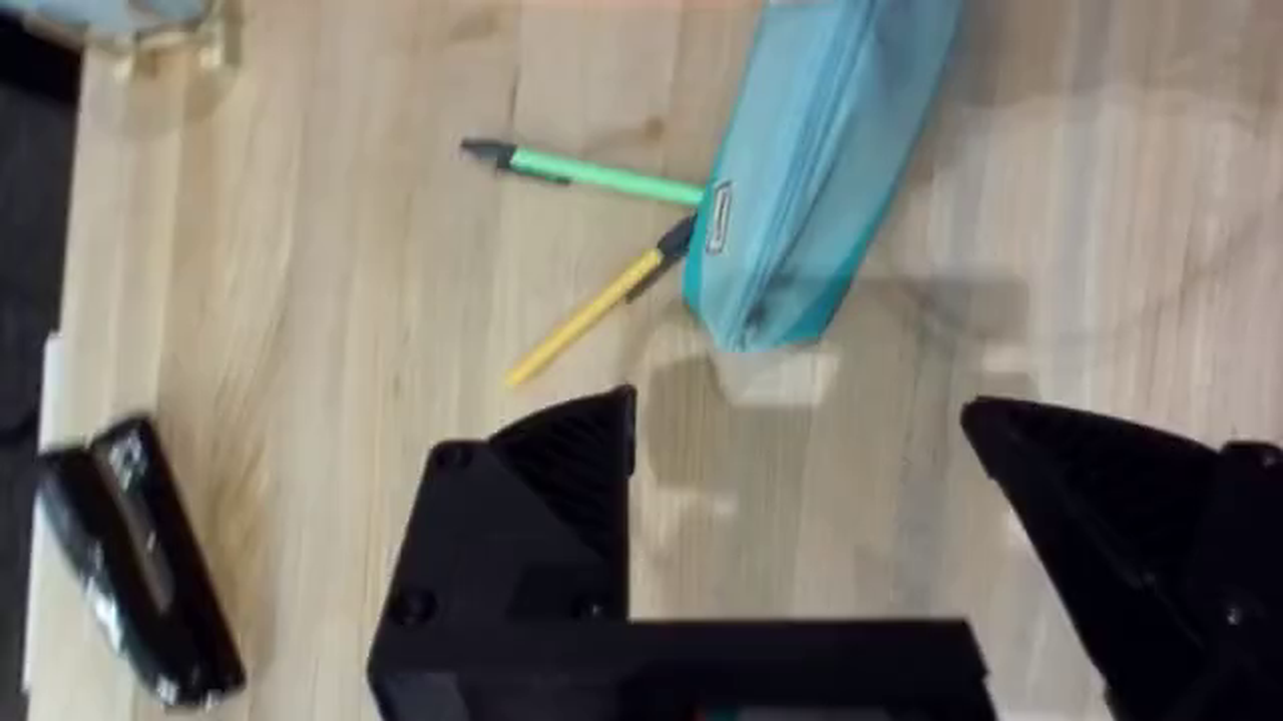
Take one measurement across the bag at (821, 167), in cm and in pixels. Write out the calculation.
Real span ≈ 8.0 cm
Opposite edges: (726, 137), (893, 190)
Span in the image = √((893 - 726)² + (190 - 137)²) = 175 px
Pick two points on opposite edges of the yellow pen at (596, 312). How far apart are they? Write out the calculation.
Real span ≈ 13.4 cm
Opposite edges: (509, 387), (693, 229)
Span in the image = √((693 - 509)² + (387 - 229)²) = 243 px
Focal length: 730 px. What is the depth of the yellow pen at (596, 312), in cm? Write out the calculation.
Depth = focal length × real span / span in the image = 730 × 13.4 / 243 = 40.3 cm
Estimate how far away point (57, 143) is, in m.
1.646
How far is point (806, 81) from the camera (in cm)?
28.2
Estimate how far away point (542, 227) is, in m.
0.410
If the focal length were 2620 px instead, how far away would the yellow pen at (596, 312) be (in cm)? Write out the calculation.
Depth = focal length × real span / span in the image = 2620 × 13.4 / 243 = 144.5 cm
